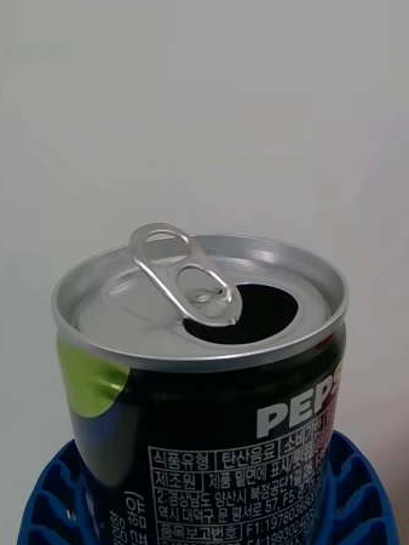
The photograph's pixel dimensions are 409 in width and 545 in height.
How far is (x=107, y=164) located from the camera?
22.2 cm

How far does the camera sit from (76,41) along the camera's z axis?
205 millimetres

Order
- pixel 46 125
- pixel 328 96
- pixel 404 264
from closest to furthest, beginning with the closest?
pixel 46 125
pixel 328 96
pixel 404 264

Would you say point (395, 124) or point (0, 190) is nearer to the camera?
point (0, 190)

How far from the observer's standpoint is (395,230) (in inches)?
11.36

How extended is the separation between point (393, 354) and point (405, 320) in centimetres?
2.5

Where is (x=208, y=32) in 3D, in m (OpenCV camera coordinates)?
(0.002, -0.112, 0.222)

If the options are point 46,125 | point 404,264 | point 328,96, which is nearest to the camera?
point 46,125

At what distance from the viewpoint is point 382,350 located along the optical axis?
0.315 metres

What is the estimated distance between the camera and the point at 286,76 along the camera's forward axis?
239 mm

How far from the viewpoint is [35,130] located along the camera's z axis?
0.209 m

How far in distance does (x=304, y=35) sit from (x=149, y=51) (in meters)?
0.080

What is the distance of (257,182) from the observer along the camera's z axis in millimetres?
249

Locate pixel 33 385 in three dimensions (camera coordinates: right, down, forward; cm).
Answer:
(-8.6, 5.7, 24.0)

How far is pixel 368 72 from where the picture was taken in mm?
253

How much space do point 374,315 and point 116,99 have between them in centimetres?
20.2

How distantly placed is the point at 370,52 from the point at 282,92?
5.6 centimetres

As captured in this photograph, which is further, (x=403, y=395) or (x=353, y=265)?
(x=403, y=395)

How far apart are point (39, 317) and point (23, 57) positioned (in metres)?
0.116

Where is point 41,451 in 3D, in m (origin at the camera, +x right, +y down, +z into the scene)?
(-0.086, 0.095, 0.251)

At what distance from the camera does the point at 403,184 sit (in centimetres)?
28.1

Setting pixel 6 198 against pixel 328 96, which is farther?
pixel 328 96

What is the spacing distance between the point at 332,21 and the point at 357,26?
1.6 cm
